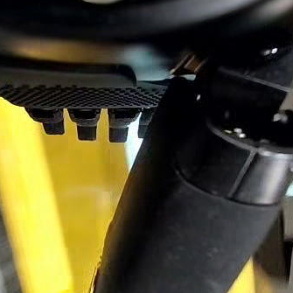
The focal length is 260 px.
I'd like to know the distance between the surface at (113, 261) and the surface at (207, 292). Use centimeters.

That's roughly 3 centimetres.

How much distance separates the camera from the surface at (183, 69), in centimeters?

I'd say 6 centimetres.

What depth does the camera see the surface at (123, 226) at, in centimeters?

7 centimetres, roughly.

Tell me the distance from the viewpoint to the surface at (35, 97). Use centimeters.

That's 8 centimetres.

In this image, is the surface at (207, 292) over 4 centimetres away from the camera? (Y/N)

Y

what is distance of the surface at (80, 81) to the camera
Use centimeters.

Roughly 7 centimetres from the viewpoint.

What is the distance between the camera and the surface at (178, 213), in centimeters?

6 centimetres from the camera.

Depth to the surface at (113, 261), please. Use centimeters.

7 centimetres, roughly.

